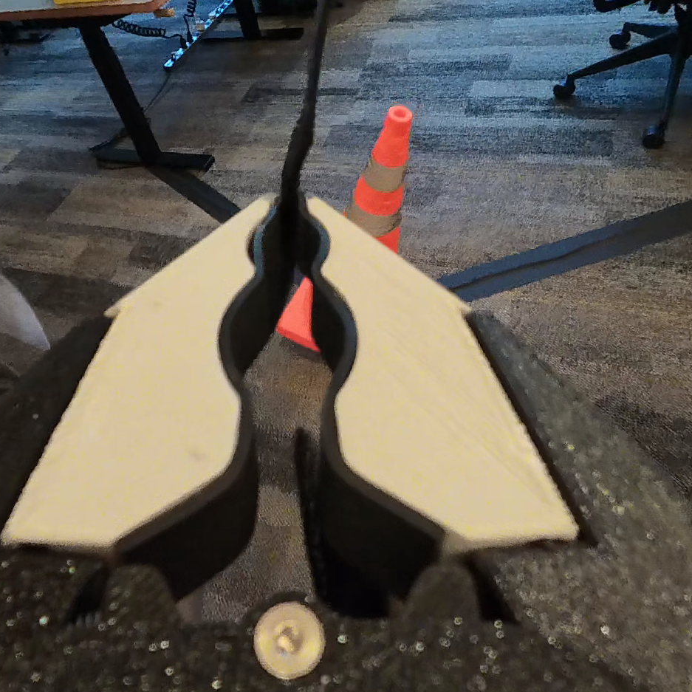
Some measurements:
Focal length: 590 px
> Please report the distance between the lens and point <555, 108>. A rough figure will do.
~2.2 metres
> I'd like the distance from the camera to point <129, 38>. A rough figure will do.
~3.2 metres
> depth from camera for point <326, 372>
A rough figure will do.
~1.7 metres
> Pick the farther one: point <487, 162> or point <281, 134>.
Point <281, 134>
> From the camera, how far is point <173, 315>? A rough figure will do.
~0.1 metres
